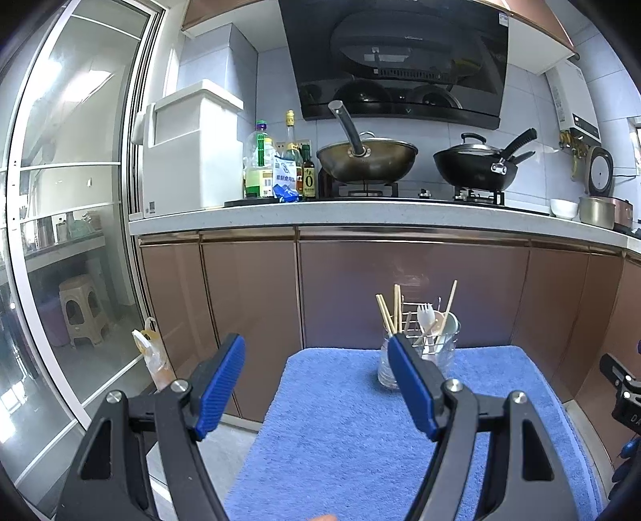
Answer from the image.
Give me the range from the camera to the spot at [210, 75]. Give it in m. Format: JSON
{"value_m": 0.651}

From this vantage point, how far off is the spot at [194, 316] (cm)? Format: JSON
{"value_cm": 63.5}

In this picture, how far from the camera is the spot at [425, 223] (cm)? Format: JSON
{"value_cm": 44.9}

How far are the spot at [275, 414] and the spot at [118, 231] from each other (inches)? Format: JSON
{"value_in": 35.2}

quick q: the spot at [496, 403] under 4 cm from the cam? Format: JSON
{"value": false}

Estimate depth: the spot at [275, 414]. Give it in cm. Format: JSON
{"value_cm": 37.0}

